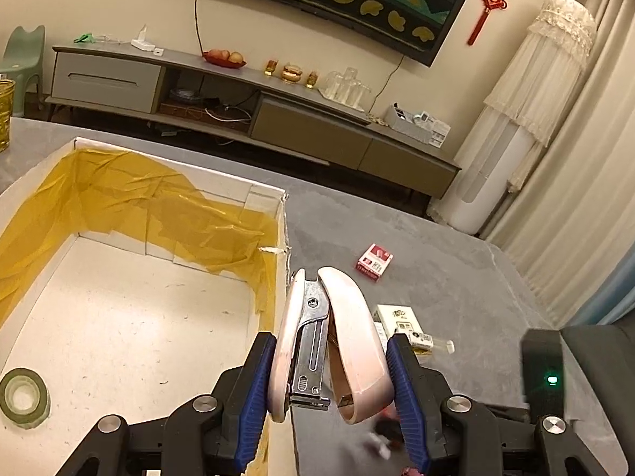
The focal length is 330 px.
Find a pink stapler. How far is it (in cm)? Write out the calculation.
Pixel: (326, 314)
Edges: (276, 343), (382, 346)
Size in the image = √((382 - 276)² + (346 - 343)²) = 106 px
Actual size ≈ 3.4 cm
Distance = focal length · actual size / size in the image = 330 · 3.4 / 106 = 10.6 cm
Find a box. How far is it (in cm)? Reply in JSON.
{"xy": [124, 275], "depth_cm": 27.3}
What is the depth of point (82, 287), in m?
0.24
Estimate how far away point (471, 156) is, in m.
1.69
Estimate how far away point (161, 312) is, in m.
0.27
